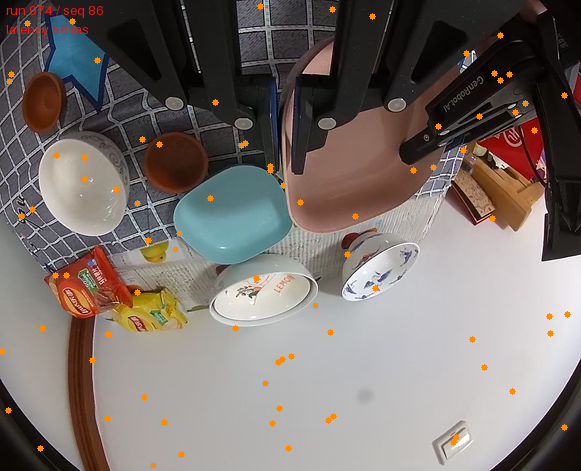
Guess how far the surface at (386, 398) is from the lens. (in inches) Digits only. 12.5
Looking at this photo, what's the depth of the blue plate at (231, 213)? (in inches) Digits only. 12.0
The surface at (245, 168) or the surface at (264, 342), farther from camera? surface at (264, 342)
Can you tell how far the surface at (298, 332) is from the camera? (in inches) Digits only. 17.4
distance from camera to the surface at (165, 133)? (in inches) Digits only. 7.2
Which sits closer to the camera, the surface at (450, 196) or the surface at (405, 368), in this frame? surface at (405, 368)
